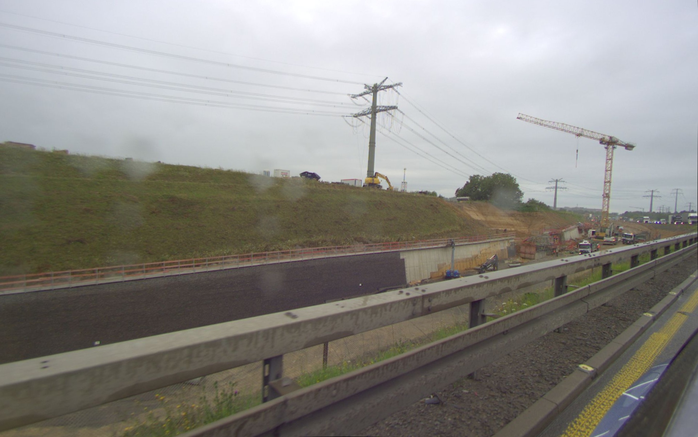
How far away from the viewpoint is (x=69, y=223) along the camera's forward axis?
38.2 m

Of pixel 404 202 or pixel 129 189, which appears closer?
pixel 129 189

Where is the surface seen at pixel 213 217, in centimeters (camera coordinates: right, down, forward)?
(-1734, 41, 4797)

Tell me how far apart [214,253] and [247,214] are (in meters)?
10.2

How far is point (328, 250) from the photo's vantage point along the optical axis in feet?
172

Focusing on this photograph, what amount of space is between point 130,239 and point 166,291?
8.24 metres

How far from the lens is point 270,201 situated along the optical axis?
2211 inches

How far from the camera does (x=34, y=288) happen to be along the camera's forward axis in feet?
97.7

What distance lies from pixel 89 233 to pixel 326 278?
27204mm

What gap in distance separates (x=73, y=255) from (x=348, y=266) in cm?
3131

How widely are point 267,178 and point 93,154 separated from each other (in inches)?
1038

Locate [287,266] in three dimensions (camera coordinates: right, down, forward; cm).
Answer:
(-704, 619, 4464)

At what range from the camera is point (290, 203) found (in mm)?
58533

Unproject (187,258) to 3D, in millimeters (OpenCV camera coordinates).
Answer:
(-17430, 4665, 39981)

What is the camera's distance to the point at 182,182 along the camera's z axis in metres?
52.0

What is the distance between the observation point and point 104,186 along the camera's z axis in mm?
45046

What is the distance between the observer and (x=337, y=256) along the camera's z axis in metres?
49.8

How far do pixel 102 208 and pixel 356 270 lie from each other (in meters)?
32.5

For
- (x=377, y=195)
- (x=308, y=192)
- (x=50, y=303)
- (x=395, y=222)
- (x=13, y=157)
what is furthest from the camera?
(x=377, y=195)

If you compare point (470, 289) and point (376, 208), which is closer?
point (470, 289)

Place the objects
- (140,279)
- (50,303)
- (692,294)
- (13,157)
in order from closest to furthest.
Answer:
1. (692,294)
2. (50,303)
3. (140,279)
4. (13,157)

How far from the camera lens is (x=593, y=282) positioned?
8.08 metres

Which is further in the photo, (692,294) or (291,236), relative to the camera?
(291,236)
